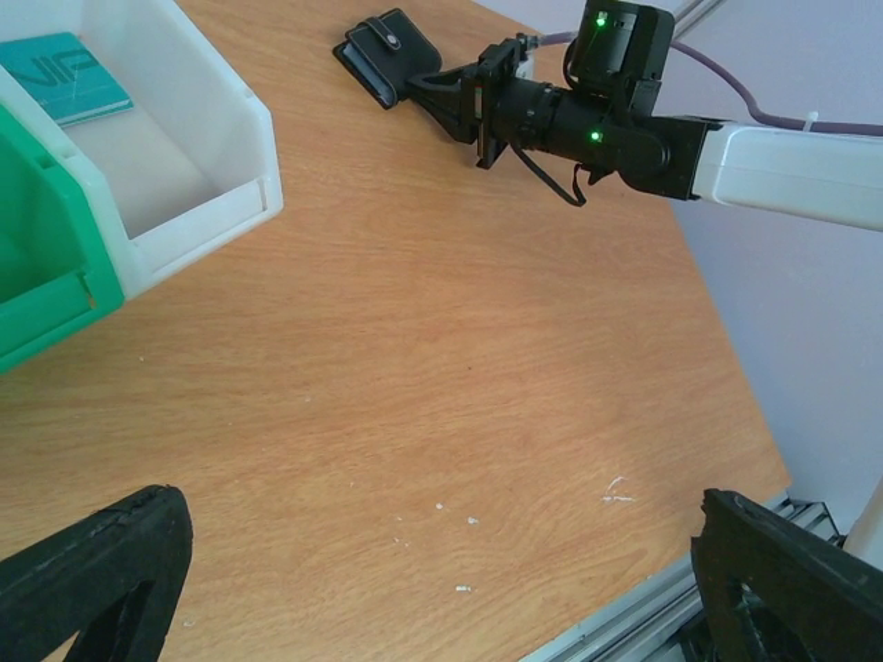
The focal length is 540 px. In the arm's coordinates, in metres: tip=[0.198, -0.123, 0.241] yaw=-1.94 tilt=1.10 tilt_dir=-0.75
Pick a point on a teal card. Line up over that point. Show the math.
Teal card: at (57, 69)
Spot straight below the gripper: (157, 585)
Error right in the image: about -0.129 m
Error up in the image: about 0.274 m
Image right, in the arm's axes = (cos(yaw), sin(yaw)) = (cos(-1.94), sin(-1.94)) = (-0.361, -0.933)
Image up, in the arm's axes = (-sin(yaw), cos(yaw)) = (0.933, -0.361)
Move = error right * image right + error up * image up = -0.129 * (-0.361, -0.933) + 0.274 * (0.933, -0.361) = (0.302, 0.021) m
New position = tip + move = (0.198, -0.123) + (0.302, 0.021) = (0.500, -0.102) m
Length of the move = sqrt(0.302^2 + 0.021^2) = 0.303 m
Already lined up (within 0.02 m)? 0.303 >= 0.02, so no
